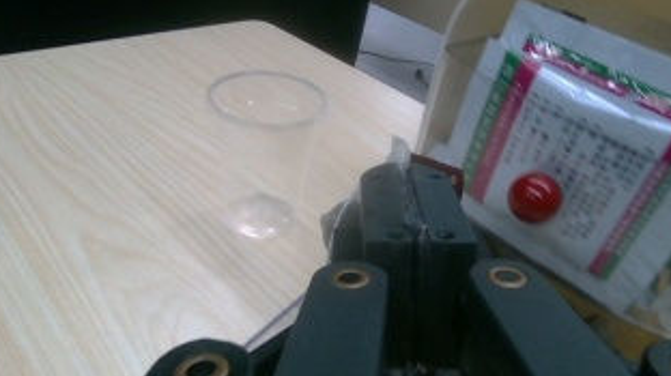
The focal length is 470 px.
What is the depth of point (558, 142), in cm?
15.4
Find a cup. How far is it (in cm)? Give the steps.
Position in the image: (267, 104)
Opposite edges: (267, 71), (267, 237)
Apparent size = 237 − 71 = 166 px
Real size ≈ 10.9 cm
Depth = focal length × real size / apparent size = 470 × 10.9 / 166 = 30.9 cm
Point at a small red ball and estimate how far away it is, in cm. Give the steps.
Position in the image: (536, 192)
Opposite edges: (516, 215), (553, 178)
Apparent size = √((553 − 516)² + (215 − 178)²) = 52 px
Real size ≈ 1.7 cm
Depth = focal length × real size / apparent size = 470 × 1.7 / 52 = 15.4 cm
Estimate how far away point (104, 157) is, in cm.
35.4
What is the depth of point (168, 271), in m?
0.28
